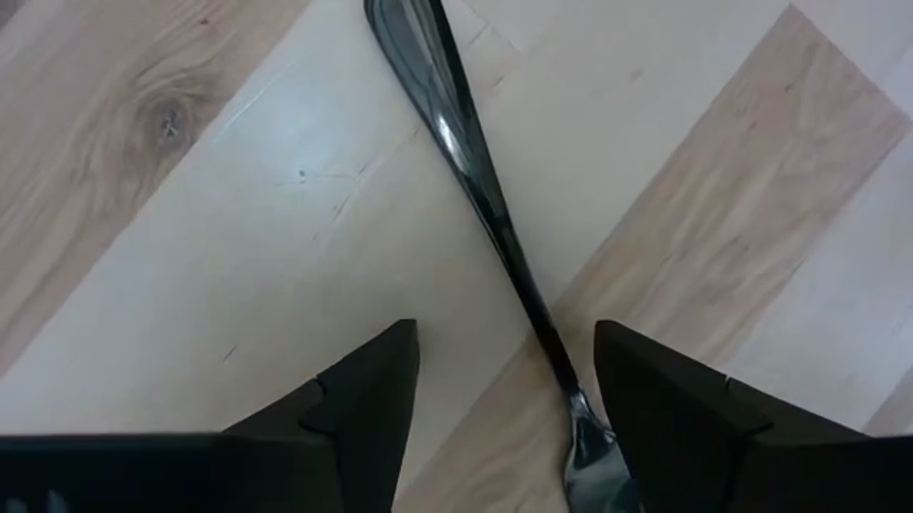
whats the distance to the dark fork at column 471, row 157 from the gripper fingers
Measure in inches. About 1.7 inches
